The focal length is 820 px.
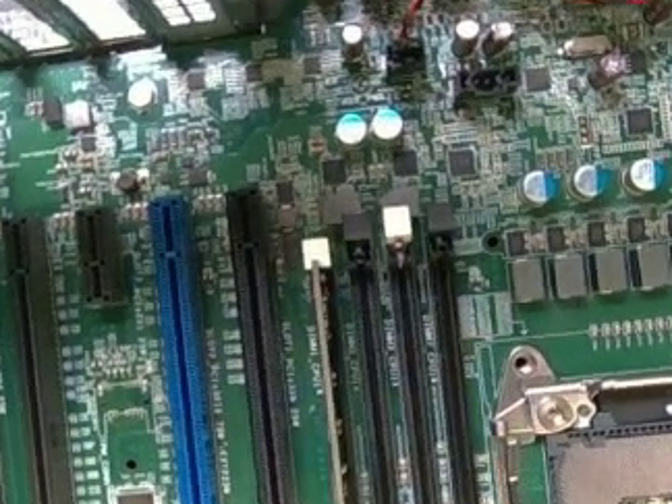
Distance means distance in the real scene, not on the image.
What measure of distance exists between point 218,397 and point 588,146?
0.118 meters

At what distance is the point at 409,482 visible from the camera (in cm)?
21.3

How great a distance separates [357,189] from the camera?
0.219 metres

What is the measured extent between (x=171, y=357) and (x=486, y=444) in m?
0.085

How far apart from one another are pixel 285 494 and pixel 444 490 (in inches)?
1.65

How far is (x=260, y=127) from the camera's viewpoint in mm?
221

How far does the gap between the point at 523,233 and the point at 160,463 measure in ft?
0.376

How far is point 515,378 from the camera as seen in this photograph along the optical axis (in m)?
0.214

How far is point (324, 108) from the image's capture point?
0.723 ft

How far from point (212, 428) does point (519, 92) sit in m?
0.121

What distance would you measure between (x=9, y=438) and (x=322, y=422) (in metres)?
0.087

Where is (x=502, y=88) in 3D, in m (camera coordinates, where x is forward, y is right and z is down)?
(0.209, 0.042, -0.041)

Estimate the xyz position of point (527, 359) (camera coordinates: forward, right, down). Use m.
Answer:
(0.216, 0.050, 0.028)

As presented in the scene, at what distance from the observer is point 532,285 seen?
0.210 meters

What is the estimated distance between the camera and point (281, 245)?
0.718 ft

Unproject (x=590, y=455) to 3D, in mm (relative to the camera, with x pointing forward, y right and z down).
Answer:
(211, 65, 52)

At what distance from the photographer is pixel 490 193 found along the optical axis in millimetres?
217

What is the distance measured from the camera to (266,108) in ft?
0.725
